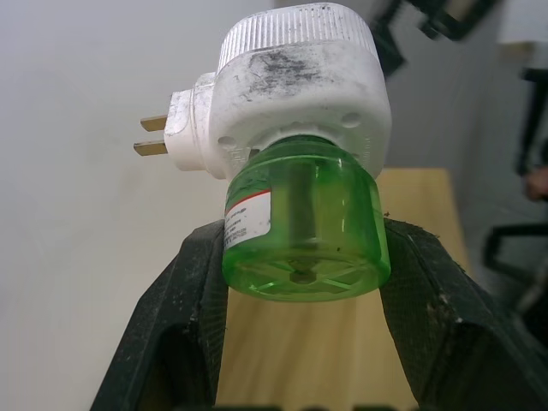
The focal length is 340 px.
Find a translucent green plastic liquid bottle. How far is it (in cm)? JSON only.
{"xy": [305, 239], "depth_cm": 6.8}
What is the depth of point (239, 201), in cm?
7.8
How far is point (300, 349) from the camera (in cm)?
29.0
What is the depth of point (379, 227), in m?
0.08
